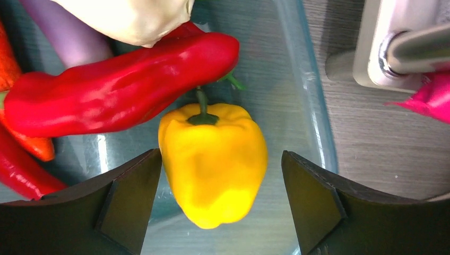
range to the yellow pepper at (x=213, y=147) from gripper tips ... 1.4 centimetres.
